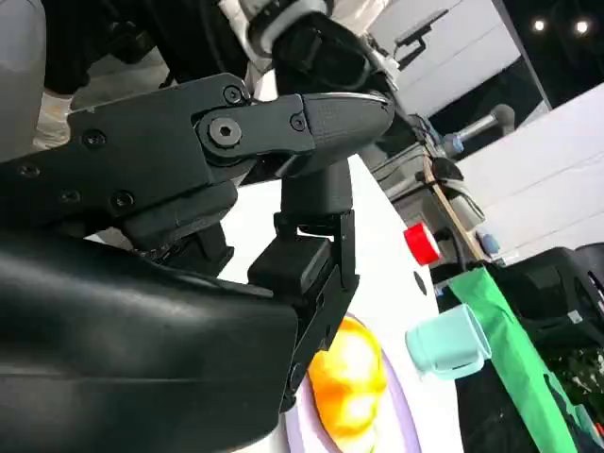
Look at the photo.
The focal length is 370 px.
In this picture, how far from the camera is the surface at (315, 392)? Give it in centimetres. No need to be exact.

26 cm.

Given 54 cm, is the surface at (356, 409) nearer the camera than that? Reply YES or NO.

YES.

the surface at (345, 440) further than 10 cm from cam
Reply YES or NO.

YES.

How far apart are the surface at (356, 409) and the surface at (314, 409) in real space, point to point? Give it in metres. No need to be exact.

0.03 m.

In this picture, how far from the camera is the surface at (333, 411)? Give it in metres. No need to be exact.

0.25 m.

